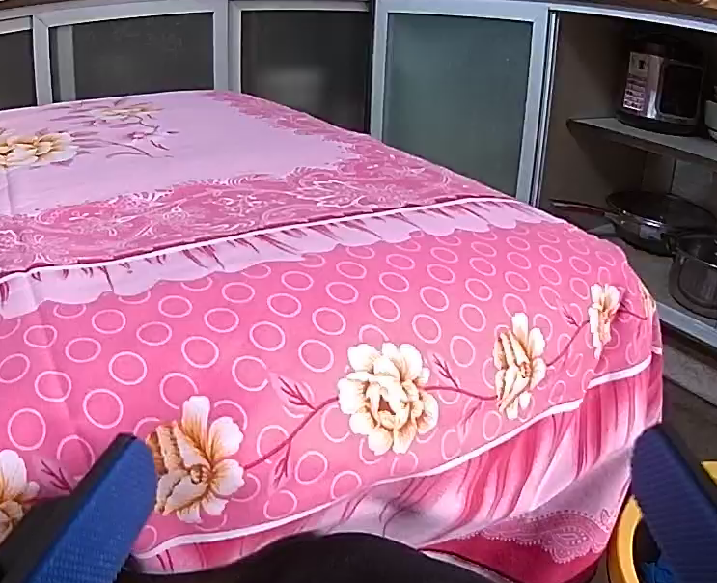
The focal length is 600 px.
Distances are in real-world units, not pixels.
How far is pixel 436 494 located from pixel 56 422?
189 millimetres

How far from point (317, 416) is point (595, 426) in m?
0.22

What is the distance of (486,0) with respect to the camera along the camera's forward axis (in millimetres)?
1246

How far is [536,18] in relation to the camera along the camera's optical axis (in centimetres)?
115.1

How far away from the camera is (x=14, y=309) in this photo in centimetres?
22.9

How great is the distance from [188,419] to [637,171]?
1632 mm

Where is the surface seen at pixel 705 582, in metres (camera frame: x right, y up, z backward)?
(0.053, -0.046, -0.072)

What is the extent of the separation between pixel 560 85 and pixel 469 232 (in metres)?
1.03

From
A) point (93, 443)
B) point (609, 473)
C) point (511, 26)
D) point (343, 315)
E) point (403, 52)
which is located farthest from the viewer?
point (403, 52)

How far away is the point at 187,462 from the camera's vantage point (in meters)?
0.20

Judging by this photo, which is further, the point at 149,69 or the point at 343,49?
the point at 343,49

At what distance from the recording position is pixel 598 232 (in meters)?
1.50

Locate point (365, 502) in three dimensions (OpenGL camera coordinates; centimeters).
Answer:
(0.2, -10.1, -27.1)

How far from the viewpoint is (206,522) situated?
8.60 inches

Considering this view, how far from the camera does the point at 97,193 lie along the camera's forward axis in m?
0.41

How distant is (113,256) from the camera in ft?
0.98

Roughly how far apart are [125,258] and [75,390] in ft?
0.38

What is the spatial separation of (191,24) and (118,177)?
1.09 m

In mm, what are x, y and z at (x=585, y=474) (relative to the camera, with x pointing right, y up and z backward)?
(154, -127, -373)

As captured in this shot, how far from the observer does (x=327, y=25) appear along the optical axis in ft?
5.17

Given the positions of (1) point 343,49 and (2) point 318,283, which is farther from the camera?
(1) point 343,49

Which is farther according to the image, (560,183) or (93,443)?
(560,183)

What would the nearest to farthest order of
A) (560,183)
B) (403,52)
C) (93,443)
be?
(93,443) < (560,183) < (403,52)
